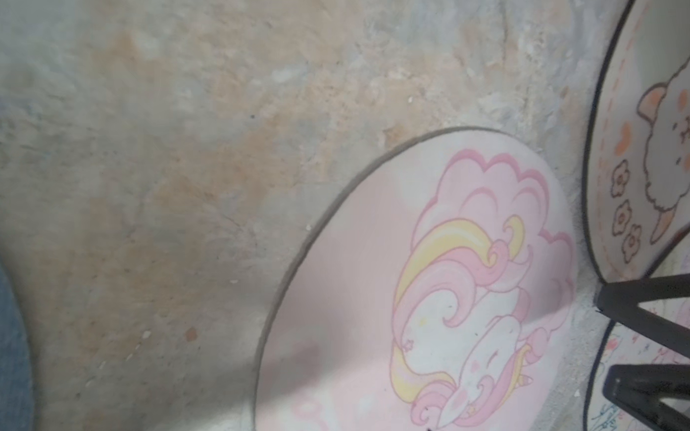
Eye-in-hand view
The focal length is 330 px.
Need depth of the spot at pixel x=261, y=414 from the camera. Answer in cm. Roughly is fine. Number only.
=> 10
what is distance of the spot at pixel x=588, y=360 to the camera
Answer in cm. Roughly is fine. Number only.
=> 22
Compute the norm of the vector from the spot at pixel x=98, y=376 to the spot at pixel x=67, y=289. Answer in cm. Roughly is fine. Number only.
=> 2
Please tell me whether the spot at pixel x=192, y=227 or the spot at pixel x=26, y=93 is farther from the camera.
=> spot at pixel x=192, y=227
